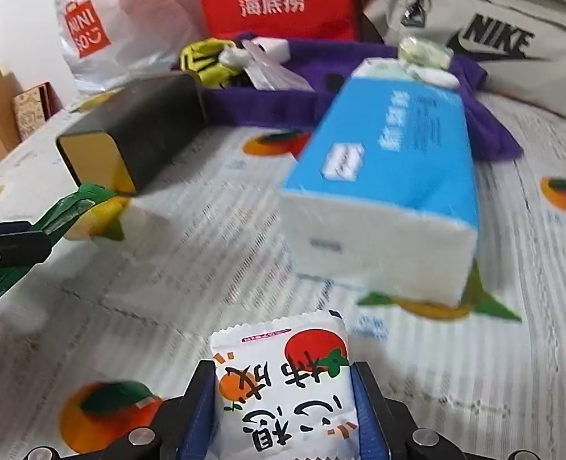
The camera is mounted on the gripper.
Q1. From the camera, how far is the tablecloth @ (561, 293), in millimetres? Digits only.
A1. 153

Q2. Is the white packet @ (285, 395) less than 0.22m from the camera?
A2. yep

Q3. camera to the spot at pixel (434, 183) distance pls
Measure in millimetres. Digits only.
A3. 141

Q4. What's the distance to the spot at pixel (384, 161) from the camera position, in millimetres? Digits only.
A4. 152

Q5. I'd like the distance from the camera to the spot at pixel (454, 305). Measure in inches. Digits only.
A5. 6.1

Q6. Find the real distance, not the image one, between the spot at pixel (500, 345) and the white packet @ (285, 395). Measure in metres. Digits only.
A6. 0.112

